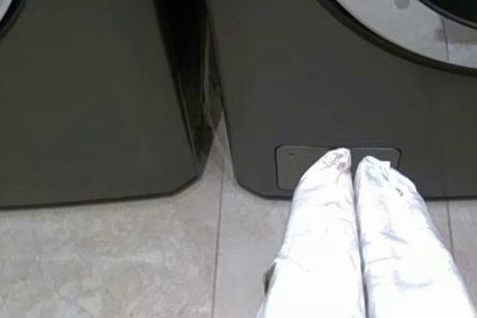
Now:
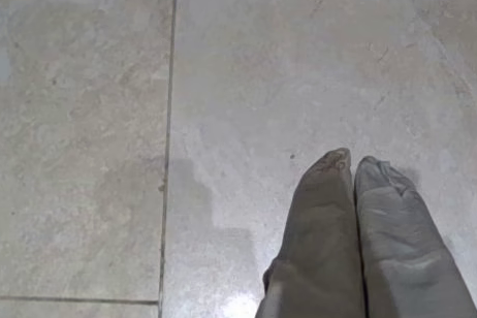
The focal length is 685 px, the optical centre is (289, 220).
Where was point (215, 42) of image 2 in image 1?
[243, 286]
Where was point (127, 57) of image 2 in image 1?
[183, 296]
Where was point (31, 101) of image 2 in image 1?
out of view
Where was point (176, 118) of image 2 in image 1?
out of view
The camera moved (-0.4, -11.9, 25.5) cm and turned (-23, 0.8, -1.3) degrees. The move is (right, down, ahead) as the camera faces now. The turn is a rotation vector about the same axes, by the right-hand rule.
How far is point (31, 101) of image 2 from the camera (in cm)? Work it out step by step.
Same point in image 1: out of view, so can't triangulate
Estimated depth ≈ 64.5 cm
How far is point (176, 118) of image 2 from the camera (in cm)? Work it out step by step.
Same point in image 1: out of view, so can't triangulate
Estimated depth ≈ 64.4 cm
